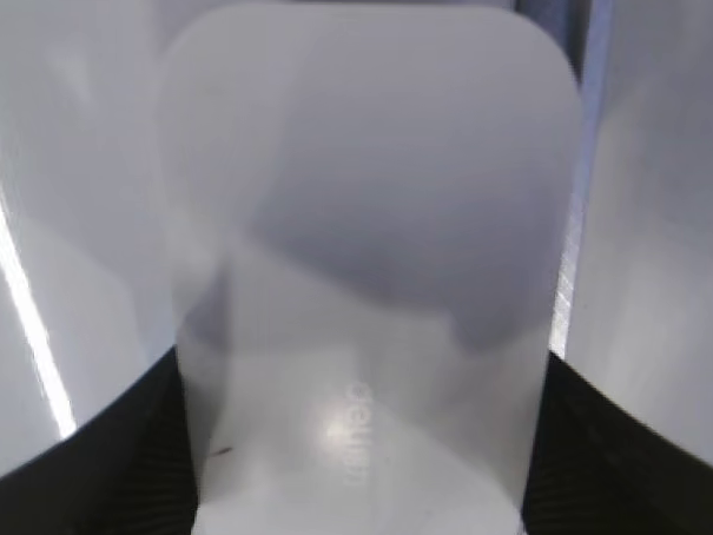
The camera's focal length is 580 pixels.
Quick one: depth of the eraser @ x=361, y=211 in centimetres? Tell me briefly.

Maybe 9.2 centimetres.

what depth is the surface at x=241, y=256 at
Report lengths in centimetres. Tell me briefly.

Close to 9.5 centimetres.

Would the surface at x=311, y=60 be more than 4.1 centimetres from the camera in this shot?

Yes.

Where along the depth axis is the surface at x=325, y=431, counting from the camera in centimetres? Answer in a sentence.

The depth is 10.9 centimetres.

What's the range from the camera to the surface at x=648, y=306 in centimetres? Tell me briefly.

About 14.9 centimetres.

